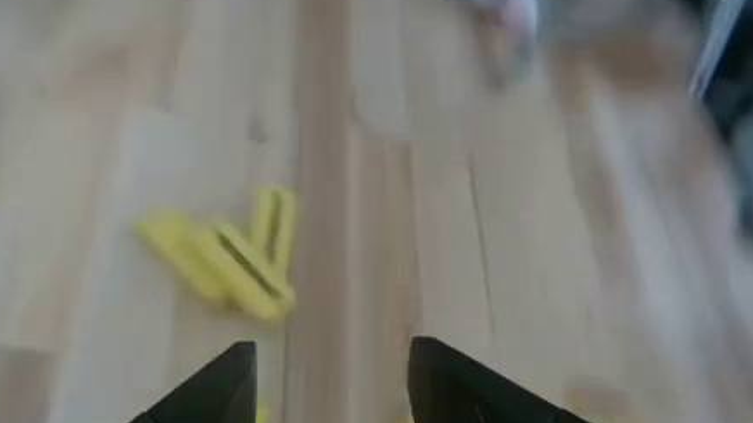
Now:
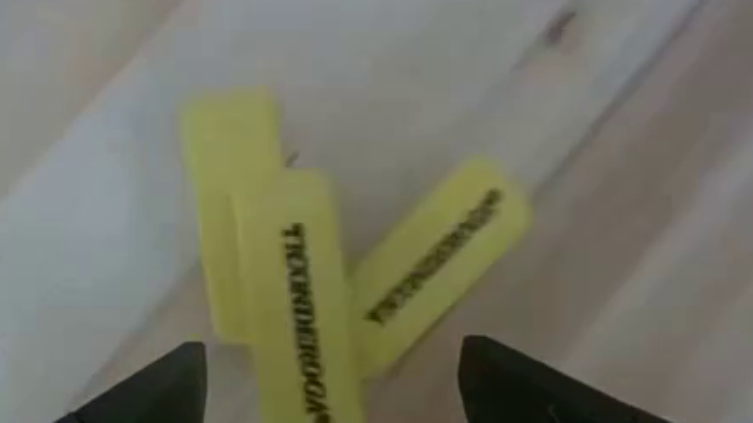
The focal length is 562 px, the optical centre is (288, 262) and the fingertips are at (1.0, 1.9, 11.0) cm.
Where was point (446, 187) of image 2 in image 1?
[258, 196]
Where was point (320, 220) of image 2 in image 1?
[223, 225]
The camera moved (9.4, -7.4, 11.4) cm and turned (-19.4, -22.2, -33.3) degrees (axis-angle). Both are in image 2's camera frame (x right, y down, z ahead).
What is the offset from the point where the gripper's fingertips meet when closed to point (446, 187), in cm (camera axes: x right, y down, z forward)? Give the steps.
In image 1: (258, 196)
Lens distortion: small
Without the rotation = (258, 196) rotated by (19.4, 22.2, 33.3) degrees = (594, 46)
Disparity in x = 594 - 446 = 148 px
Pixels from centre = 594 - 288 = 306 px
Depth = (focal length × move right - pixels from centre × move ahead) / disparity = (562 × 9.4 - 306 × 11.4) / 148 = (5282.8 - 3488.4) / 148 = 1794.4 / 148 = 12.1 cm
Right of the camera = (x - centre x) × depth / focal length = (446 - 288) × 12.1 / 562 = 3.4 cm
Down from the camera = (y - centre y) × depth / focal length = (187 - 262) × 12.1 / 562 = -1.6 cm
Offset = (right, down, depth) - fingertips = (3.4, -1.6, 12.1) - (1.0, 1.9, 11.0) = (2.4, -3.5, 1.1) cm
Between the fingers? no
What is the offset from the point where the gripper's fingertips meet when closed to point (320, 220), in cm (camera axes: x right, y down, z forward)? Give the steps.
In image 1: (223, 225)
Lens distortion: small
Without the rotation = (223, 225) rotated by (19.4, 22.2, 33.3) degrees = (535, 58)
Disparity in x = 535 - 320 = 215 px
Pixels from centre = 535 - 288 = 247 px
Depth = (focal length × move right - pixels from centre × move ahead) / disparity = (562 × 9.4 - 247 × 11.4) / 215 = (5282.8 - 2815.8) / 215 = 2467 / 215 = 11.5 cm
Right of the camera = (x - centre x) × depth / focal length = (320 - 288) × 11.5 / 562 = 0.7 cm
Down from the camera = (y - centre y) × depth / focal length = (220 - 262) × 11.5 / 562 = -0.9 cm
Offset = (right, down, depth) - fingertips = (0.7, -0.9, 11.5) - (1.0, 1.9, 11.0) = (-0.3, -2.8, 0.5) cm
Between the fingers? no
